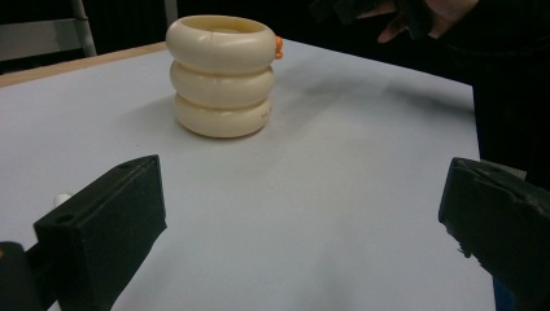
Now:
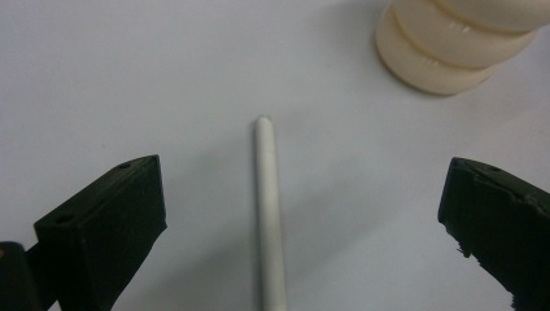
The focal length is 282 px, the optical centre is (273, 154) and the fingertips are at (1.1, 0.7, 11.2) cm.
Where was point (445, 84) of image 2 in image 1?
[237, 125]
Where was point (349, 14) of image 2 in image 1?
[152, 111]
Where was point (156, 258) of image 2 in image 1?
out of view
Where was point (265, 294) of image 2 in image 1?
out of view
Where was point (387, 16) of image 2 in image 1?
[173, 97]
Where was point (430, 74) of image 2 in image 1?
[220, 121]
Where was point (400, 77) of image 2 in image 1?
[205, 134]
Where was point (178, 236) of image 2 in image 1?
out of view
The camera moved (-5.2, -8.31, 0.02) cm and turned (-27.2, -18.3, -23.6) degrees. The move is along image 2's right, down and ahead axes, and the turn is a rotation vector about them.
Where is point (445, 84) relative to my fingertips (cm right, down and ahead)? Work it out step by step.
Same point in image 1: (237, 125)
Lens distortion: small
Without the rotation = (237, 125) rotated by (27.2, 18.3, 23.6) degrees = (379, -23)
Shift in y = -23 − 84 = -107 px
Pixels from centre = -23 − 154 = -177 px
Depth = (focal length × move down − pixels from centre × move ahead) ÷ shift = (282 × (-8.31) − (-177) × 0.02) ÷ (-107) = (-2343.42 − (-3.54)) ÷ (-107) = -2339.88 ÷ (-107) = 21.9 cm
Right of the camera ≈ 13.5 cm
Down from the camera ≈ -5.5 cm
Offset = (right, down, depth) − fingertips = (13.5, -5.5, 21.9) − (1.1, 0.7, 11.2) = (12.4, -6.2, 10.7) cm
Between the fingers? no
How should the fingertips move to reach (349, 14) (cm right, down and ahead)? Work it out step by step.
Same point in image 1: (152, 111)
Lens distortion: small
Without the rotation = (152, 111) rotated by (27.2, 18.3, 23.6) degrees = (293, -74)
Shift in y = -74 − 14 = -88 px
Pixels from centre = -74 − 154 = -228 px
Depth = (focal length × move down − pixels from centre × move ahead) ÷ shift = (282 × (-8.31) − (-228) × 0.02) ÷ (-88) = (-2343.42 − (-4.56)) ÷ (-88) = -2338.86 ÷ (-88) = 26.6 cm
Right of the camera ≈ 7.2 cm
Down from the camera ≈ -13.4 cm
Offset = (right, down, depth) − fingertips = (7.2, -13.4, 26.6) − (1.1, 0.7, 11.2) = (6.1, -14.1, 15.4) cm
Between the fingers? no
